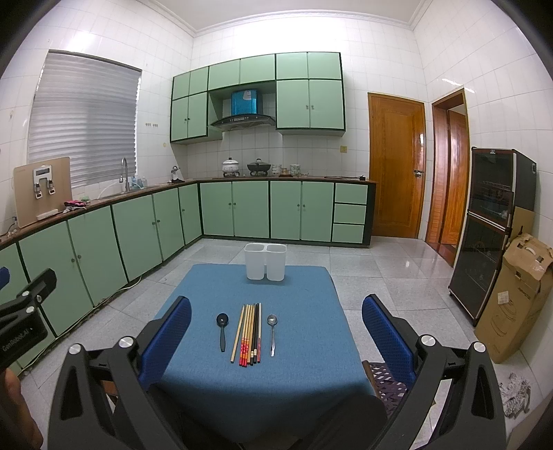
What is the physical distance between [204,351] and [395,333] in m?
0.503

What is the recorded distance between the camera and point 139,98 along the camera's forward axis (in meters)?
1.761

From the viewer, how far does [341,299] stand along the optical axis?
1469 millimetres

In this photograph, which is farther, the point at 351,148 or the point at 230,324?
the point at 351,148

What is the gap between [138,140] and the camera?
1.959m

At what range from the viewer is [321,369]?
0.406m

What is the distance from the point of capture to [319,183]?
2242 millimetres

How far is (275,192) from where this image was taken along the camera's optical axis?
237.6 centimetres

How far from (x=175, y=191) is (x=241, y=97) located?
147.2 centimetres

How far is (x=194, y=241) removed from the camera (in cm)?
261.2

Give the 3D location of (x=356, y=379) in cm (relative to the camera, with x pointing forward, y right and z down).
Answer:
(36.7, 17.7, 31.9)

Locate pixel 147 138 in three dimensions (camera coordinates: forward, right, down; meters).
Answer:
(2.106, -1.620, -1.216)

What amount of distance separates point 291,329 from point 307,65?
8.616ft

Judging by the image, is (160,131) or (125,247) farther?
(160,131)

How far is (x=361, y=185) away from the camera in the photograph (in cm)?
214.8

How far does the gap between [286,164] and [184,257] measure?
1.753 metres

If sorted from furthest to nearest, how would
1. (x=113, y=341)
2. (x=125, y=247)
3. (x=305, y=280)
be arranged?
(x=125, y=247) → (x=113, y=341) → (x=305, y=280)

